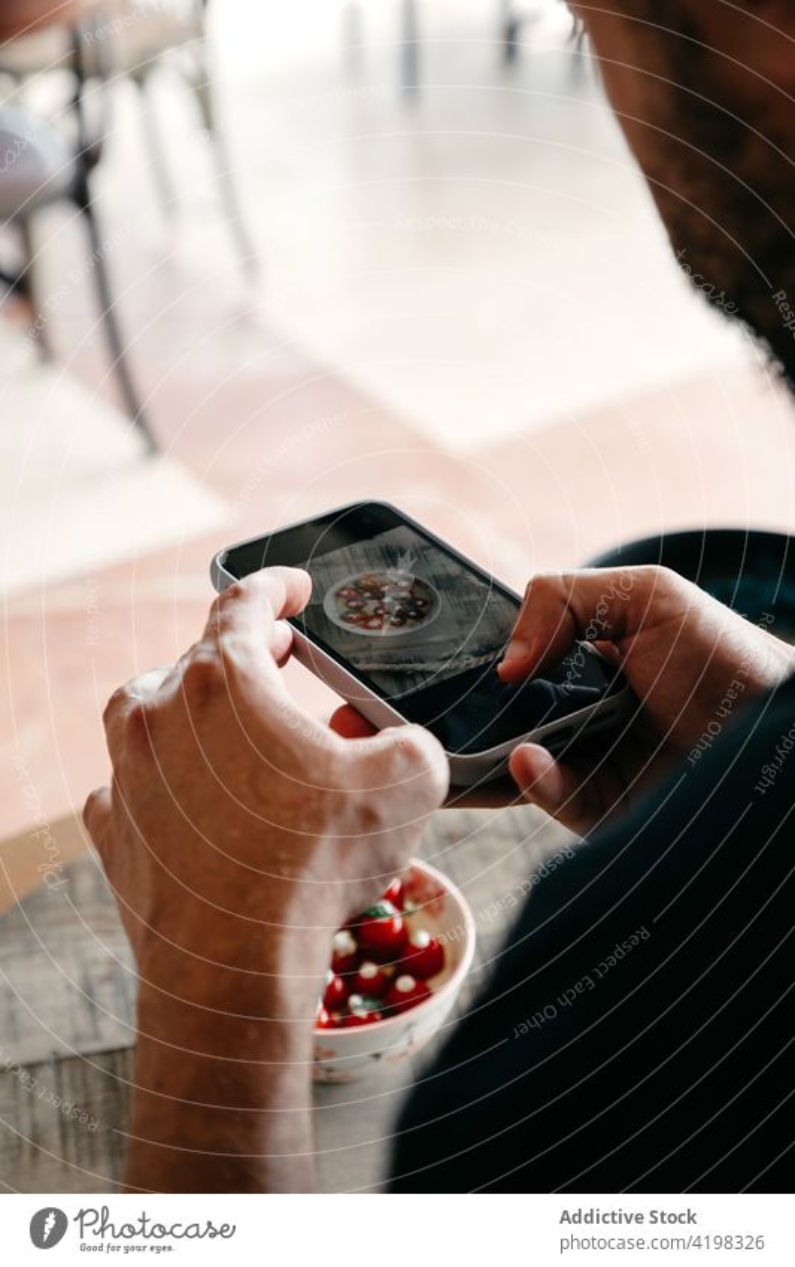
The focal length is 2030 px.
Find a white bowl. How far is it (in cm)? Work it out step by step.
Location: (425, 1014)
Edge pixels: (351, 1079), (461, 894)
Size in pixels = √((461 − 351)² + (1079 − 894)²) = 215 px
Physical size ≈ 8.5 cm
Depth = focal length × physical size ÷ size in pixels = 2030 × 8.5 ÷ 215 = 80.3 cm
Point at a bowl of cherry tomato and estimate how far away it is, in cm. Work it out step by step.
Location: (393, 976)
Edge pixels: (331, 1081), (448, 879)
Size in pixels = √((448 − 331)² + (1081 − 879)²) = 233 px
Physical size ≈ 9.5 cm
Depth = focal length × physical size ÷ size in pixels = 2030 × 9.5 ÷ 233 = 82.8 cm
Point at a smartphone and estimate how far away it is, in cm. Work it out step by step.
Location: (425, 639)
Edge pixels: (252, 537), (589, 734)
Size in pixels = √((589 − 252)² + (734 − 537)²) = 390 px
Physical size ≈ 14.8 cm
Depth = focal length × physical size ÷ size in pixels = 2030 × 14.8 ÷ 390 = 77.0 cm
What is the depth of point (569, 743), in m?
0.76
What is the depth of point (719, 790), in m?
0.60
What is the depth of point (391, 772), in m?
0.69
